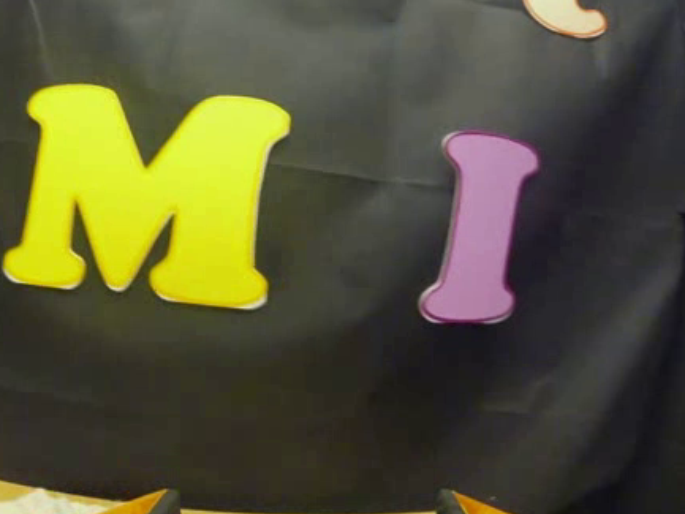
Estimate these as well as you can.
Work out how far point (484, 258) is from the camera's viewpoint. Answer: About 72.0 cm.
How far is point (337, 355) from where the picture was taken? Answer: I'd estimate 67.9 cm.
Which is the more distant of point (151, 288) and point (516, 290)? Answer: Point (516, 290) is the more distant one.
